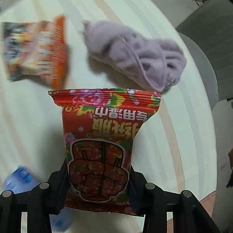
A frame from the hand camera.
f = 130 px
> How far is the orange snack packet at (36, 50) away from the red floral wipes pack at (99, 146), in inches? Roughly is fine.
5 inches or so.
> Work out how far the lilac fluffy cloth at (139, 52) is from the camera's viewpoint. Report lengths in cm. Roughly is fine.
12 centimetres.
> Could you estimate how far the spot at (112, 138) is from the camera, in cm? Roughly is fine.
Its depth is about 8 centimetres.
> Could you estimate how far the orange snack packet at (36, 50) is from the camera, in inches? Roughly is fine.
It's about 5 inches away.
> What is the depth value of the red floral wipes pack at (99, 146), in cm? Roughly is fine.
Depth: 8 centimetres.
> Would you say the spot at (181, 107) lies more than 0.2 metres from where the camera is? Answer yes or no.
No.
